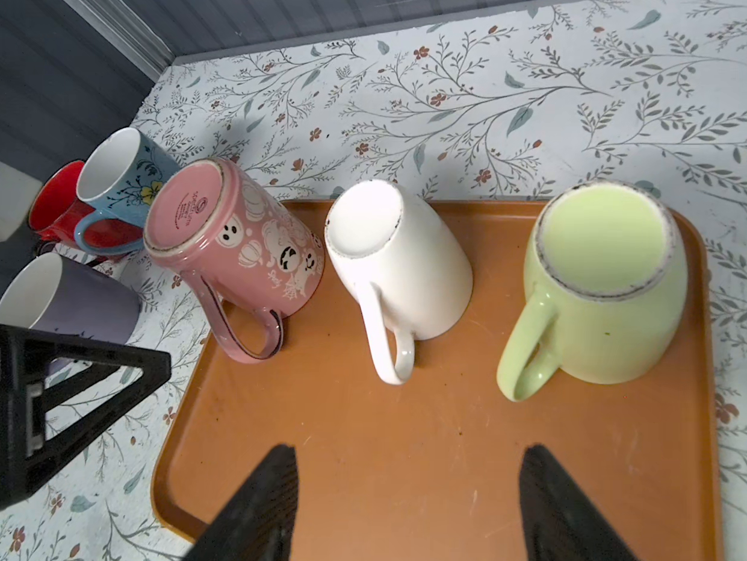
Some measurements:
Q1. If a plan requires the blue mug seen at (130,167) to be left of the gripper in the camera view, is that requirement met?
[A] no
[B] yes
A1. [B] yes

Q2. If the blue mug must end up exactly halfway across the photo, which way does it travel, right or left?
[A] left
[B] right
A2. [B] right

